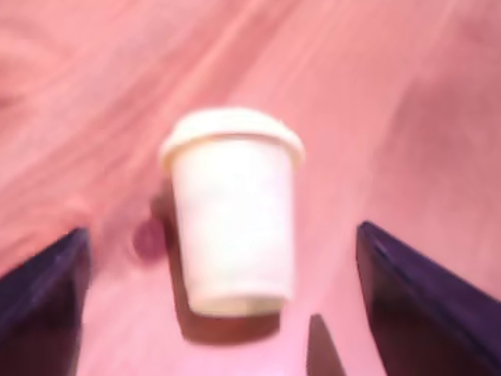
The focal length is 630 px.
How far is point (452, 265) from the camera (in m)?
0.163
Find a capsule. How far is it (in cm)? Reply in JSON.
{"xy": [231, 209], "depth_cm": 14.2}
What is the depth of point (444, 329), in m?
0.091
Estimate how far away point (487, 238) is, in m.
0.168
